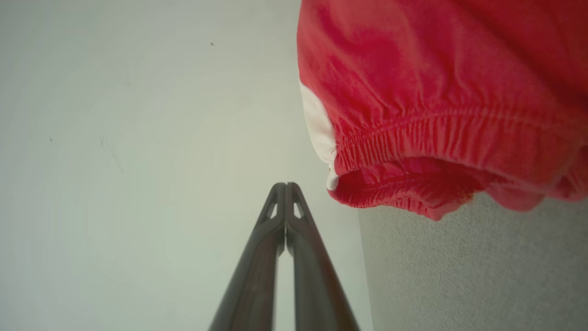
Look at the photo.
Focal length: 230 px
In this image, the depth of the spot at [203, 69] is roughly 44.8cm.
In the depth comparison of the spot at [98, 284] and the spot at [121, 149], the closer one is the spot at [121, 149].
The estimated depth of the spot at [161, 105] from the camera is 46.3cm.
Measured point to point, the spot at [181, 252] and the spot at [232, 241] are 13.9cm apart.
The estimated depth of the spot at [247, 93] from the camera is 47.4cm.
